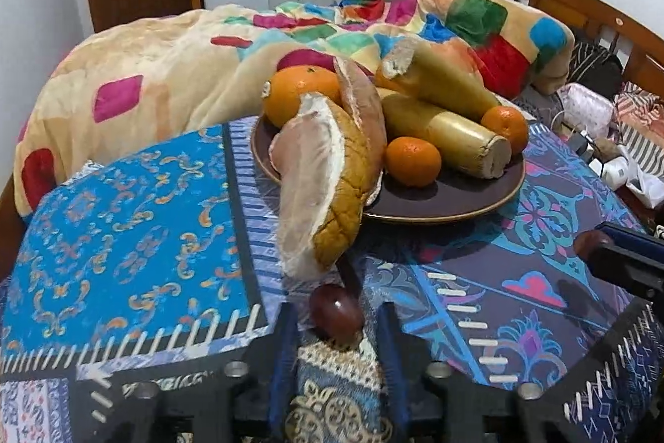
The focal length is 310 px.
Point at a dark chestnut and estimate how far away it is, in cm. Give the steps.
Location: (336, 312)
Endpoints: (312, 291), (357, 332)
Size in the image = √((357 − 312)² + (332 − 291)²) = 61 px
Real size ≈ 2.5 cm
Depth = focal length × real size / size in the image = 310 × 2.5 / 61 = 12.7 cm
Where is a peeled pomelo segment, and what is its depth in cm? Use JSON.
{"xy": [325, 170], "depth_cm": 11.7}
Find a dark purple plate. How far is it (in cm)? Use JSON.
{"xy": [455, 197], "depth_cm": 17.3}
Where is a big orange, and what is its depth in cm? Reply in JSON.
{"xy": [505, 120], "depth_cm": 17.4}
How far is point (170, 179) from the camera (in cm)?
19.6
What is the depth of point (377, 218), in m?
0.143
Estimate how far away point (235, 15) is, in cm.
65.4
